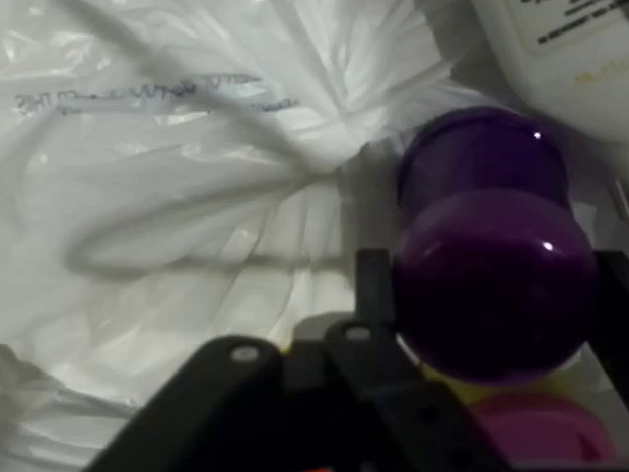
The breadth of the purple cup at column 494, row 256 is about 1.5 inches.
